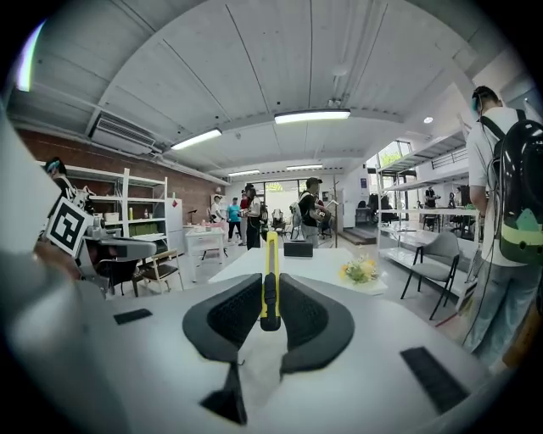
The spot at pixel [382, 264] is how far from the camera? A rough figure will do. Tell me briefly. The spot at pixel [382, 264] sits 2.0 m from the camera.
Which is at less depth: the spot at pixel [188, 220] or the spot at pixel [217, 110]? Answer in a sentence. In the depth comparison of the spot at pixel [188, 220] and the spot at pixel [217, 110], the closer one is the spot at pixel [217, 110].
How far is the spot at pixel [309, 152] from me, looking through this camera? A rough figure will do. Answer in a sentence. In this image, the depth of the spot at pixel [309, 152] is roughly 3.6 m.
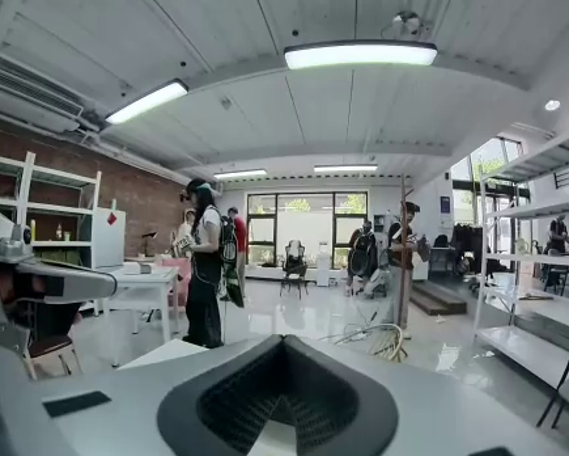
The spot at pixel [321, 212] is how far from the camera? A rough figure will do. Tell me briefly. The spot at pixel [321, 212] sits 4.4 m from the camera.
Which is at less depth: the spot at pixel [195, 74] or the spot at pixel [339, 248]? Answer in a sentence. In the depth comparison of the spot at pixel [195, 74] and the spot at pixel [339, 248], the closer one is the spot at pixel [195, 74].
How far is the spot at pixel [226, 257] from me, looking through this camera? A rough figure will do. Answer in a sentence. In this image, the depth of the spot at pixel [226, 257] is roughly 1.5 m.
